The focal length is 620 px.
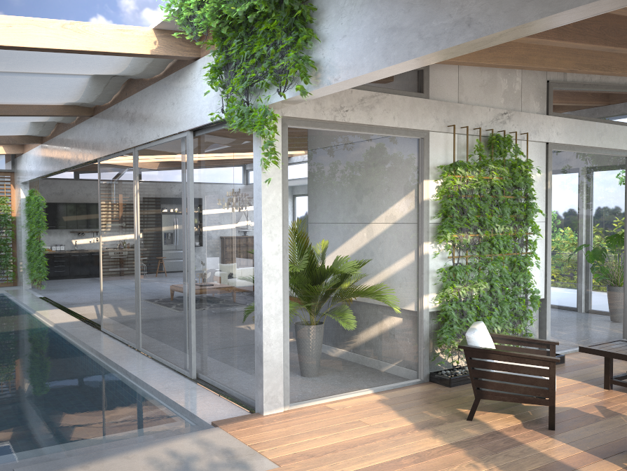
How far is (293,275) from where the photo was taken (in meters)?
5.68

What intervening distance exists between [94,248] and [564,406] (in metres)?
16.6

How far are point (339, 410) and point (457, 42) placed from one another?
11.3ft

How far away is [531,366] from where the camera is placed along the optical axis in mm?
5584

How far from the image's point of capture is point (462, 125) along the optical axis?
6803mm

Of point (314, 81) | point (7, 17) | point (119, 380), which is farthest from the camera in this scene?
point (119, 380)

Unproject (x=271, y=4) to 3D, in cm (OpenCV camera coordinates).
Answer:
(-31, -170, 460)

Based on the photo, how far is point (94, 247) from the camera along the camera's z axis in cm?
1944

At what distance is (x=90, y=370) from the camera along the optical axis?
24.5 ft

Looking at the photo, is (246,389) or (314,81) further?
(246,389)

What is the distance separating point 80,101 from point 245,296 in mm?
5015

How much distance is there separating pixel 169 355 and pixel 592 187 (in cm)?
583

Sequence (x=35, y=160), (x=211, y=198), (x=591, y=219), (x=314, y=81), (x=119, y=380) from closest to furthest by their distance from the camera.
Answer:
(x=314, y=81) → (x=211, y=198) → (x=119, y=380) → (x=591, y=219) → (x=35, y=160)

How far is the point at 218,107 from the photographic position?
6.07 metres

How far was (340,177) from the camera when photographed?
596 centimetres

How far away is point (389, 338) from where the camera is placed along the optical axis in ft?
20.8

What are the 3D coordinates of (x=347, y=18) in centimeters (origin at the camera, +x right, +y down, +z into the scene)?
(24, -151, 435)

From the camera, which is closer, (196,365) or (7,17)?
(7,17)

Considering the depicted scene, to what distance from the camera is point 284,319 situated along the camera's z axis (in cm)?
559

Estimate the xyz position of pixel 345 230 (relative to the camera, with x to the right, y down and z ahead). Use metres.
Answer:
(0.31, -0.04, 6.01)

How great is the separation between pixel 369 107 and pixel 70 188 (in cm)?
1523

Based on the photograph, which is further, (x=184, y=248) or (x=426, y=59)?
(x=184, y=248)

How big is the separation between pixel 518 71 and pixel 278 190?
362 centimetres
